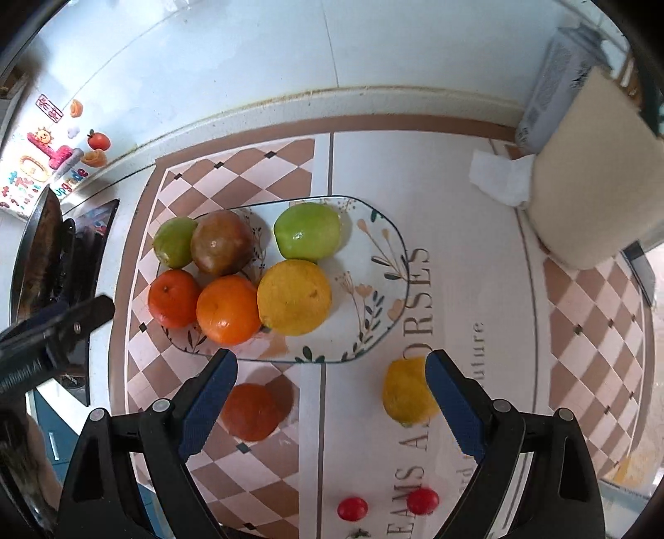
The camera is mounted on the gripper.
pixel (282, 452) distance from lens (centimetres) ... 21.5
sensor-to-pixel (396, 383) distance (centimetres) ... 17.8
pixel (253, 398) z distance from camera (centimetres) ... 19.3
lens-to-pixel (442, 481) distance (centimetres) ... 18.1
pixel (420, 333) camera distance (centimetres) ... 22.7
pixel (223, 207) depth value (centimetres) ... 30.1
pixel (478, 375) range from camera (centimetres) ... 20.6
